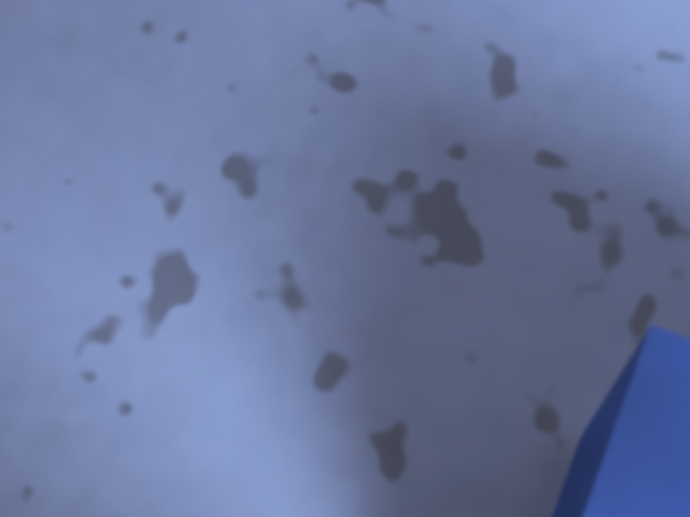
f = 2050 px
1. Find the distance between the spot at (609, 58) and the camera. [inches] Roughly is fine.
approximately 10 inches
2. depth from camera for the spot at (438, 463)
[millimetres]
approximately 224 millimetres
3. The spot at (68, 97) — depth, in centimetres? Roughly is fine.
approximately 24 centimetres
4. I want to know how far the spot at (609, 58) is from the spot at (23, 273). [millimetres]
approximately 73 millimetres
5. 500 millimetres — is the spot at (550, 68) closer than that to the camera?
yes
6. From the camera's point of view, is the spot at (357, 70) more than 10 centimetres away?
yes
